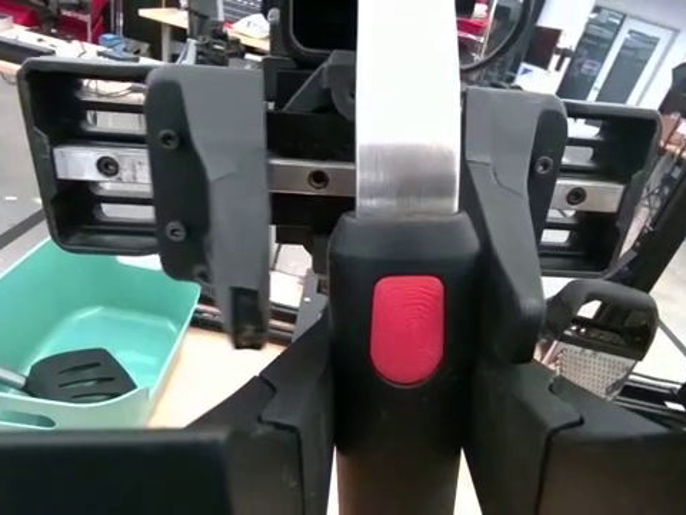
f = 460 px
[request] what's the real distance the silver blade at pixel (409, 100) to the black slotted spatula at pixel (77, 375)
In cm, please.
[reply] ~55.2 cm
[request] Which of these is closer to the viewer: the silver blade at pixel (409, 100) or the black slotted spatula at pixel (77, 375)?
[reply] I'd say the silver blade.
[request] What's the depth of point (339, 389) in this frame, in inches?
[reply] About 3.4 in.
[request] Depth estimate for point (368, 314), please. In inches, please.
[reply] Approximately 3.0 in.
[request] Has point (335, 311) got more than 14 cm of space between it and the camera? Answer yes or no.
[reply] no
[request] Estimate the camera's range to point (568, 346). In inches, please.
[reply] Depth: 20.7 in.
